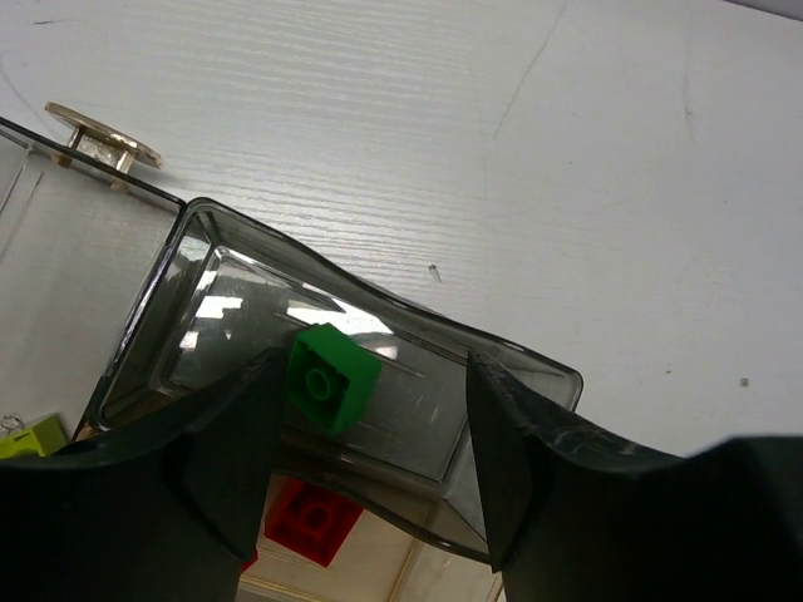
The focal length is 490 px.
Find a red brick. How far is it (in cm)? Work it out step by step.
Position in the image: (314, 521)
Edges: (273, 501), (345, 537)
Span in the image = √((345 − 273)² + (537 − 501)²) = 80 px
True span ≈ 3.5 cm
Depth = focal length × true span ÷ span in the image = 490 × 3.5 ÷ 80 = 21.4 cm
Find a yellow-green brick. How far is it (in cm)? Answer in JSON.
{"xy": [25, 439], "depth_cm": 19.1}
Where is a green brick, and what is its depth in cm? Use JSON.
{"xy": [330, 376], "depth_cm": 19.0}
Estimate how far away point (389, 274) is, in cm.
24.0
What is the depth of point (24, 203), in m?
0.203
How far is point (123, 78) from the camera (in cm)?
21.0
